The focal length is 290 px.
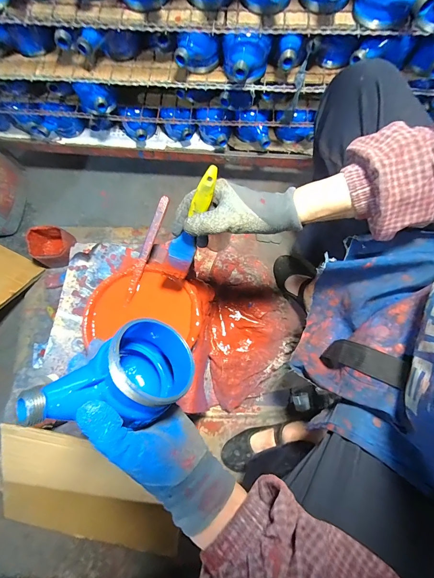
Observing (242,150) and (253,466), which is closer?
(253,466)

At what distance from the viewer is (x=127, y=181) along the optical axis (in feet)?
2.612

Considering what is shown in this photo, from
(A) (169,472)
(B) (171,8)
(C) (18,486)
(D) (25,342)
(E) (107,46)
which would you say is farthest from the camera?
(D) (25,342)

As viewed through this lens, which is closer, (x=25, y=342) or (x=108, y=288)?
(x=108, y=288)

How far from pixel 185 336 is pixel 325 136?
365 mm

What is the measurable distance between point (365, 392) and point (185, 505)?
223 millimetres

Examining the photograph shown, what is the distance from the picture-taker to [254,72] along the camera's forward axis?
0.518 meters

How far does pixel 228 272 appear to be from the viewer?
2.366 feet

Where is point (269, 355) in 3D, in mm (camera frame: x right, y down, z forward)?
(117, 148, 642)

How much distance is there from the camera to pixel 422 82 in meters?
0.528

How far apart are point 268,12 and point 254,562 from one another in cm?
67.5

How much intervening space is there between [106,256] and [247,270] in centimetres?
34.9

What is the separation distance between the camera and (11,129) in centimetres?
73.2

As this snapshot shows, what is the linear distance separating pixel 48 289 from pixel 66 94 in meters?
0.448

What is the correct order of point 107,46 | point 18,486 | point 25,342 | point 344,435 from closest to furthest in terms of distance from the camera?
point 344,435 → point 107,46 → point 18,486 → point 25,342

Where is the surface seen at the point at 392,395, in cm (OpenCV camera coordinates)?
(18.8, 11.4, 31.1)

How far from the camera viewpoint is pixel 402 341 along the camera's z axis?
33.6 cm

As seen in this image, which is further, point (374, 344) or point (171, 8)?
point (171, 8)

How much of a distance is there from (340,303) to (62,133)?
0.756 m

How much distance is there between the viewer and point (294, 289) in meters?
0.665

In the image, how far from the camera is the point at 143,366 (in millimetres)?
309

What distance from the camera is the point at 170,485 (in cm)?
24.3

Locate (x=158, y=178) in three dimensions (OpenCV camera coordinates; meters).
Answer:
(-0.159, -0.300, 0.785)
